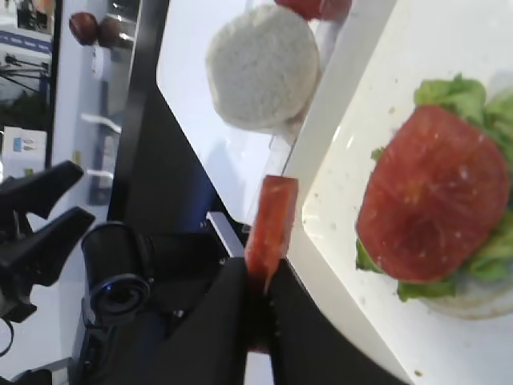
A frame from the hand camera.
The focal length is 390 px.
What's the minimum gripper opening that fits around the tomato slice seen at [435, 200]? 0.061 metres.
How far away from the viewer does the tomato slice seen at [435, 200] sit? 0.169 metres.
